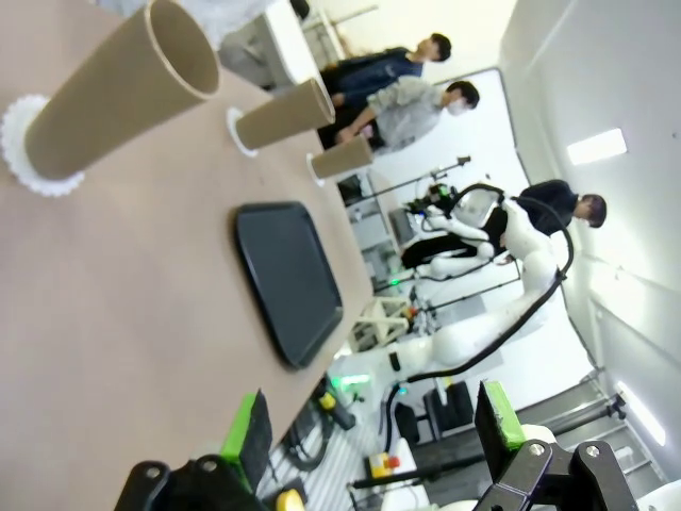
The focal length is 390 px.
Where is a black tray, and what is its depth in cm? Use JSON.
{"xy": [294, 286], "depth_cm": 66.1}
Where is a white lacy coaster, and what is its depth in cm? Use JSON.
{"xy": [27, 106], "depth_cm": 23.3}
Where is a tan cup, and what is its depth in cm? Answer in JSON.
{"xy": [154, 68], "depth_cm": 18.9}
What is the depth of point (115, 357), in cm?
27.5
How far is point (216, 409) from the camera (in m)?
0.37
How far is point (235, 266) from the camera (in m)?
0.51
